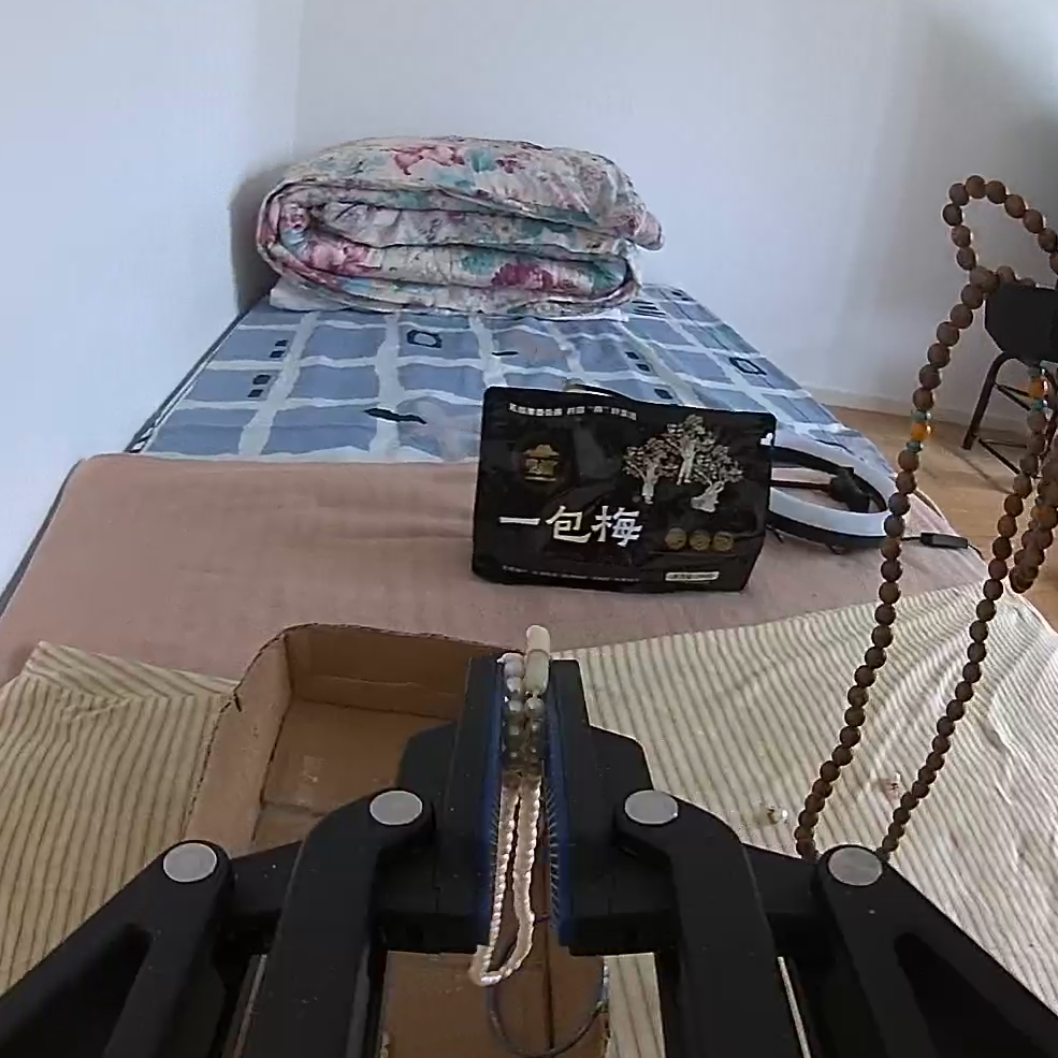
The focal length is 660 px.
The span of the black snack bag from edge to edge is 149 millimetres.
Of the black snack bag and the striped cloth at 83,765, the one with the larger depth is the black snack bag.
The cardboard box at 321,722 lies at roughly 369 millimetres from the camera.
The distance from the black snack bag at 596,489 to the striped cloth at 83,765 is 407 millimetres.
